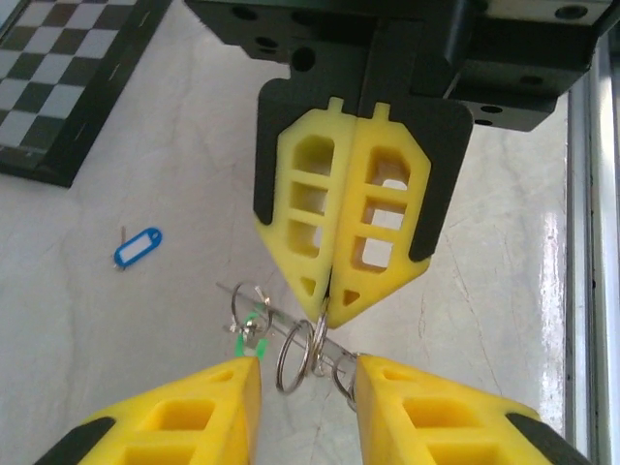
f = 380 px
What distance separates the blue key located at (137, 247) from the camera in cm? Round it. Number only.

35

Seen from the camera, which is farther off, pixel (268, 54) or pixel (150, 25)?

pixel (150, 25)

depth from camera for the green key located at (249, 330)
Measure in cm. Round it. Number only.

30

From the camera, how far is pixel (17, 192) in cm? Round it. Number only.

41

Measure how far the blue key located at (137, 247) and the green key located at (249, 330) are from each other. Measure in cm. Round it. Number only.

14

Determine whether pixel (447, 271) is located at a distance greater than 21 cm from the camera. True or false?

True.

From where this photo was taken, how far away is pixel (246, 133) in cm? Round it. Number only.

37

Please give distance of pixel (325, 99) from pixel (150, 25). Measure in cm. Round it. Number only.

46

